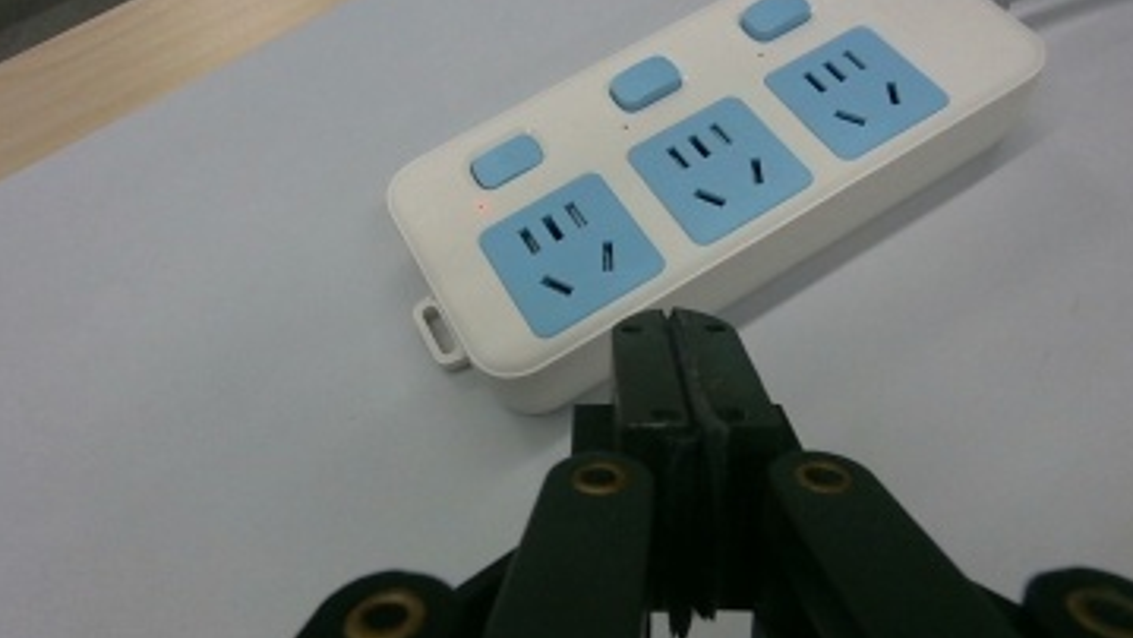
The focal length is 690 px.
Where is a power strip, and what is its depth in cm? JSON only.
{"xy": [717, 178], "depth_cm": 16.5}
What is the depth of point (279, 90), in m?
0.237
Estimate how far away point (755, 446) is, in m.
0.080
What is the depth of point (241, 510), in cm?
17.4
